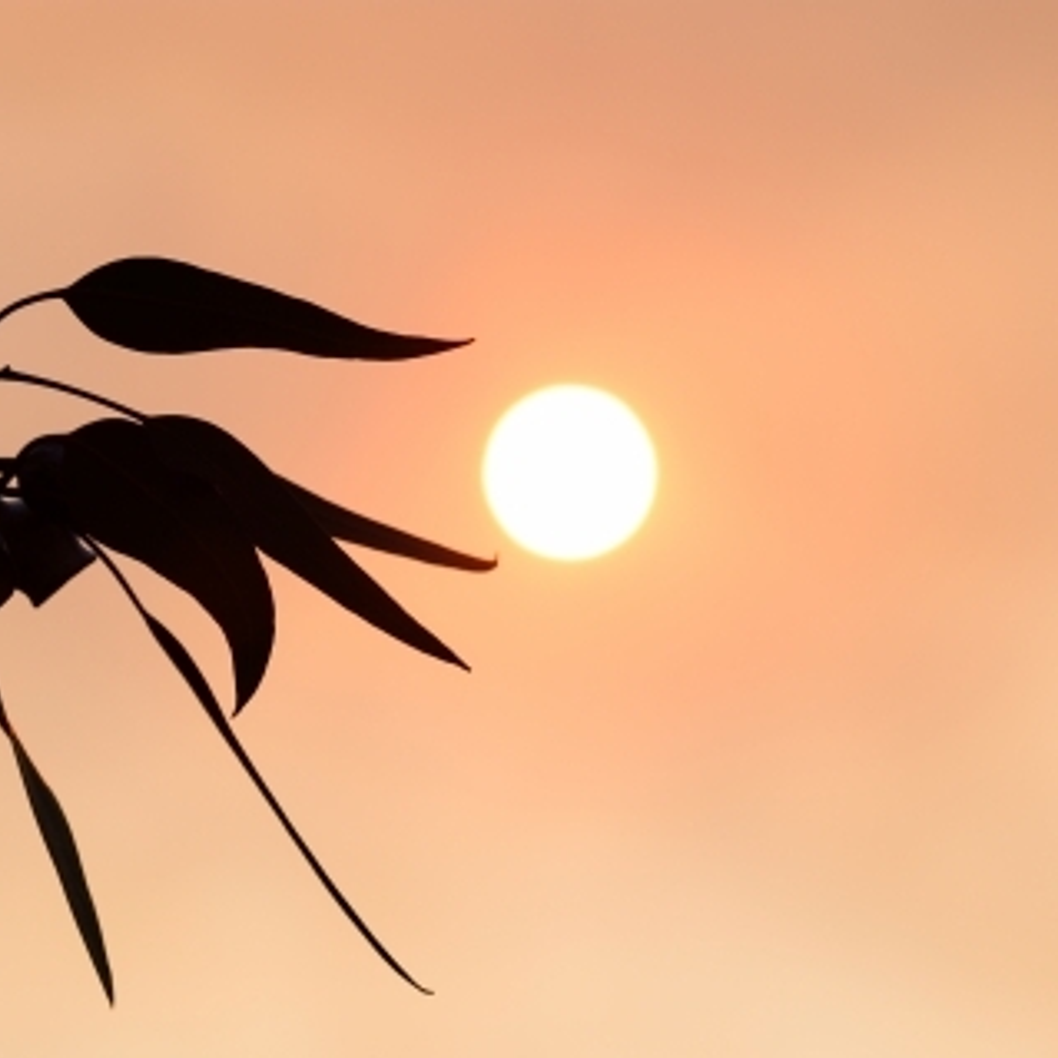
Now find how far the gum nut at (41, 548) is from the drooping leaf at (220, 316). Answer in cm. 7.7 centimetres
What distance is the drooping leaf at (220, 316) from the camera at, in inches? 28.0 inches
